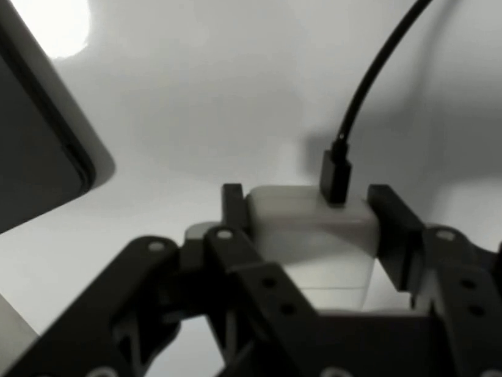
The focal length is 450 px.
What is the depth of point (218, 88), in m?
0.202
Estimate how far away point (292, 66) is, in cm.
19.2
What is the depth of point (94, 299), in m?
0.097
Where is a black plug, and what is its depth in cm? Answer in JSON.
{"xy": [338, 167], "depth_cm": 15.1}
